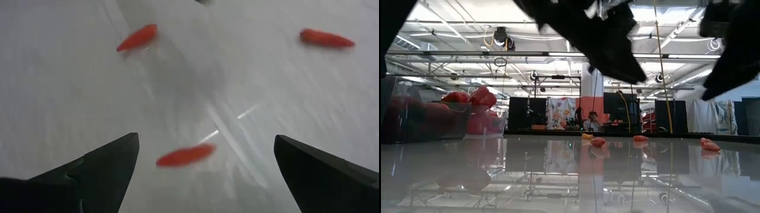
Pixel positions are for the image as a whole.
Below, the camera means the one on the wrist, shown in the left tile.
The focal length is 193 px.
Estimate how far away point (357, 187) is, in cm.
6.0
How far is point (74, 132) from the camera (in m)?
0.208
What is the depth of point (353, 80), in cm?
20.4
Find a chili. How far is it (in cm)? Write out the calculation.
Pixel: (186, 155)
Edge pixels: (156, 164), (215, 148)
Span in the image = √((215 - 156)² + (164 - 148)²) = 61 px
Real span ≈ 6.1 cm
Depth = focal length · real span / span in the image = 193 · 6.1 / 61 = 19.3 cm
